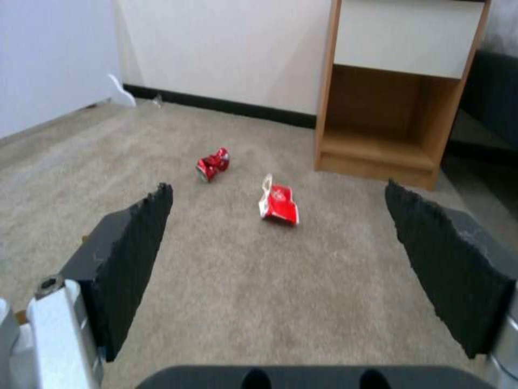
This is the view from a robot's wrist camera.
- the wooden nightstand at 399,108 z distance from camera: 43 inches
- the crushed red can at 212,163 z distance from camera: 33 inches
- the red-and-white wrapper at 278,203 z distance from camera: 27 inches
- true distance the red-and-white wrapper at 278,203 to the crushed red can at 212,163: 10 inches
- the crushed red can at 212,163 max extent: 5 inches
